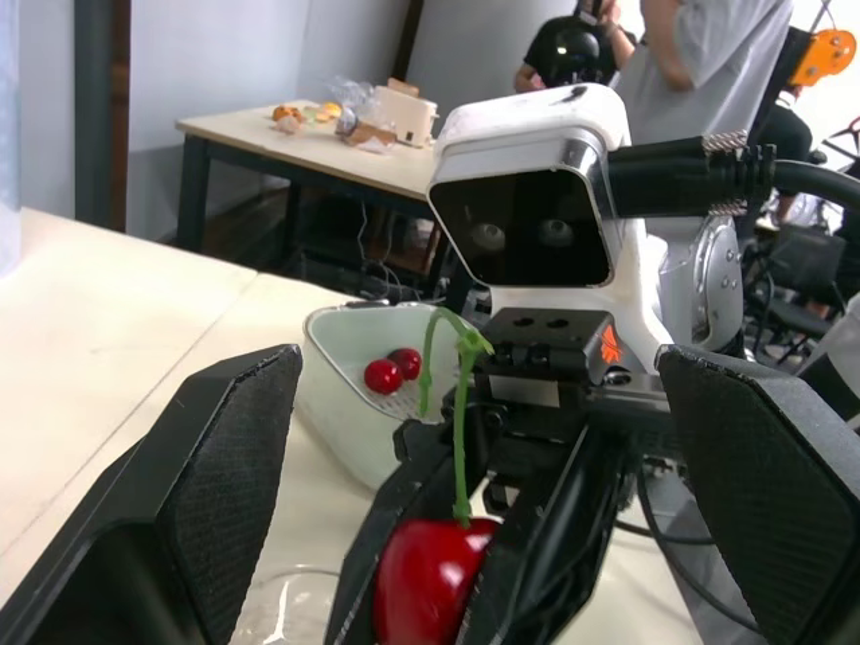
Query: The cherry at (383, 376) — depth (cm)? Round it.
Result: approximately 43cm
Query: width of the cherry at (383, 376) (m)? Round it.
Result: approximately 0.03m
